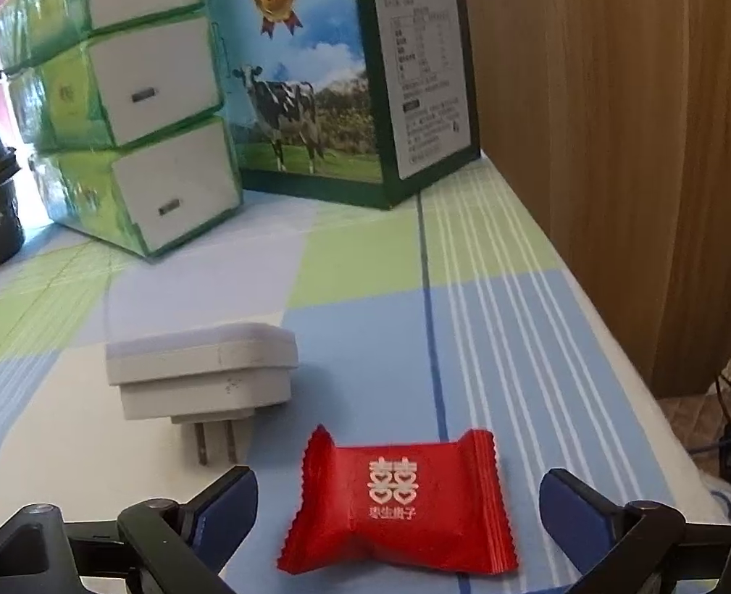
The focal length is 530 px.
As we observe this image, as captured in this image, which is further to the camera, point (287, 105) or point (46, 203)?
point (46, 203)

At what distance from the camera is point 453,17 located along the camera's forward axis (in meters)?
0.37

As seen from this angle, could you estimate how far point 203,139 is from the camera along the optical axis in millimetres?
378

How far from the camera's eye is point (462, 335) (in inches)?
9.58

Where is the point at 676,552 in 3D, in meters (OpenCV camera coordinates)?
(0.051, 0.041, 0.071)

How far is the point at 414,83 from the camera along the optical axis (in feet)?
1.17

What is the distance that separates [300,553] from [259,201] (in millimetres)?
340

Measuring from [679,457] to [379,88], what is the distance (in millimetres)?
277

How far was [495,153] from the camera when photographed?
0.53 metres

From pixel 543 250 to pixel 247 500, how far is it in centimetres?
23.2

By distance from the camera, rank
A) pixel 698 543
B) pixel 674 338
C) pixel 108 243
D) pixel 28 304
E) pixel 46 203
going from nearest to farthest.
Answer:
pixel 698 543, pixel 28 304, pixel 108 243, pixel 46 203, pixel 674 338

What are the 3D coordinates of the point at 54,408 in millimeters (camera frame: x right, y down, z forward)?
(-164, 55, 247)

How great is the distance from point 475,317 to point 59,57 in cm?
34.5

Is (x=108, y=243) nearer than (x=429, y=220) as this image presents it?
No

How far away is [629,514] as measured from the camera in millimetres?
88

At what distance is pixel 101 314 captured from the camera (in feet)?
1.06

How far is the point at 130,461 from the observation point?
0.683ft

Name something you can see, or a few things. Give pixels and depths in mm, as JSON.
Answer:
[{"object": "white plug adapter", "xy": [201, 371], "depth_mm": 173}, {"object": "red candy packet", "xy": [400, 508], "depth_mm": 143}]
